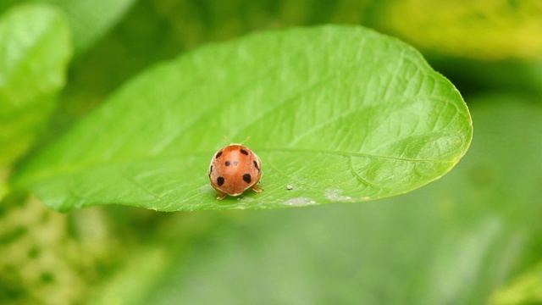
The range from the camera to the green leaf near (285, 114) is 4.0 in.
